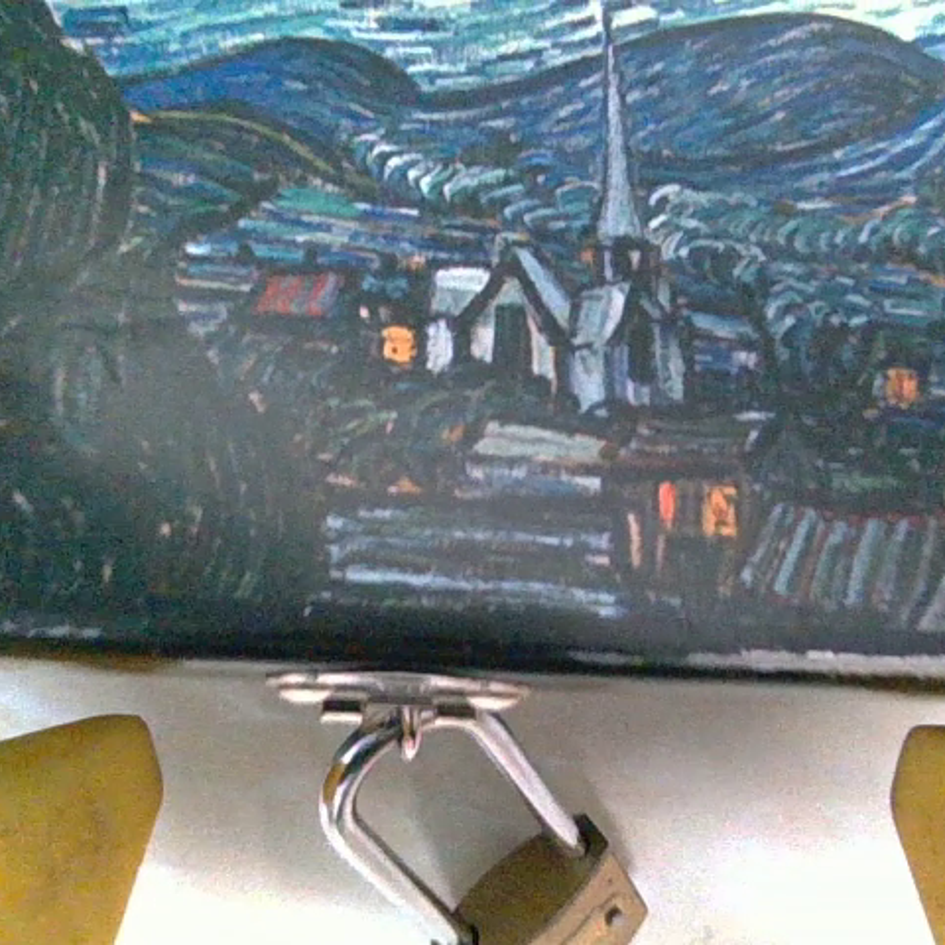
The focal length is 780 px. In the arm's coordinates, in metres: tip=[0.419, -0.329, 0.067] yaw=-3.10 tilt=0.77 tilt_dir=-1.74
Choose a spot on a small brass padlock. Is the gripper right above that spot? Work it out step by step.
Small brass padlock: pixel (544, 896)
Where the gripper would land: (478, 747)
Gap right in the picture ≈ 0.010 m
Gap up in the picture ≈ -0.022 m
Picture right, in the arm's axes = (cos(yaw), sin(yaw)) = (cos(-3.10), sin(-3.10)) = (-0.999, -0.042)
Picture up, in the arm's axes = (-sin(yaw), cos(yaw)) = (0.042, -0.999)
Move = gap right × picture right + gap up × picture up = 0.010 × (-0.999, -0.042) + (-0.022) × (0.042, -0.999) = (-0.011, 0.022) m
Target = tip + move = (0.419, -0.329) + (-0.011, 0.022) = (0.408, -0.307) m
Distance to move = √((-0.011)² + 0.022²) = 0.025 m
Lined up (within 0.02 m)? 0.025 ≥ 0.02, so no
